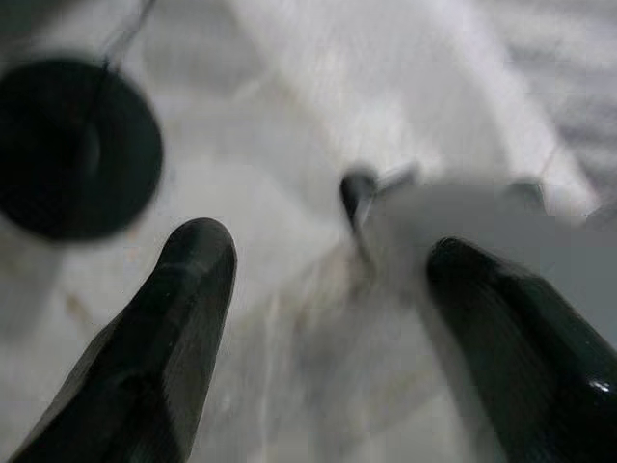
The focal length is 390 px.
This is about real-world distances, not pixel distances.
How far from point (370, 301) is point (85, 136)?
50.7cm

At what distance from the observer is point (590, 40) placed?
0.58 m

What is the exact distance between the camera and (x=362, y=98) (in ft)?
1.95

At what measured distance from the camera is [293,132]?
600 mm

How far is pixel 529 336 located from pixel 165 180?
2.023 feet

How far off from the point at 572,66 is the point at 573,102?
54 mm

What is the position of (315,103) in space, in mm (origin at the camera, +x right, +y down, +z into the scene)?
(5, -198, 594)

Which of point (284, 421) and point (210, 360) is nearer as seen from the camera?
point (210, 360)

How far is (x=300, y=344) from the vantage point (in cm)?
64.9

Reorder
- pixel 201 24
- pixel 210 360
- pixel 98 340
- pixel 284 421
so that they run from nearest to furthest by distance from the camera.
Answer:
1. pixel 98 340
2. pixel 210 360
3. pixel 201 24
4. pixel 284 421

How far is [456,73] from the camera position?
589mm

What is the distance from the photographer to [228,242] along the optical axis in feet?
0.33

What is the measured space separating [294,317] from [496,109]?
0.46 m

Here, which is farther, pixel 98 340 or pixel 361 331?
pixel 361 331

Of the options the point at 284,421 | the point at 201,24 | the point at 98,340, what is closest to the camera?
the point at 98,340

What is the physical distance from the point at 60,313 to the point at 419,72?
0.70 meters

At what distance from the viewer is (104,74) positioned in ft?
1.90

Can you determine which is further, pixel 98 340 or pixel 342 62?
pixel 342 62

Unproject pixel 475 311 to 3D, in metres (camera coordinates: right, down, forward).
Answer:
(0.034, 0.016, 0.080)

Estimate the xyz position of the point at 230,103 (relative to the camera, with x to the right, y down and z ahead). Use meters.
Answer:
(-0.124, -0.198, 0.595)

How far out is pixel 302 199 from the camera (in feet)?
2.01

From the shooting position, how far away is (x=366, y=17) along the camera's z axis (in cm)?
57.7

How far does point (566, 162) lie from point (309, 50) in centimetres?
43.4
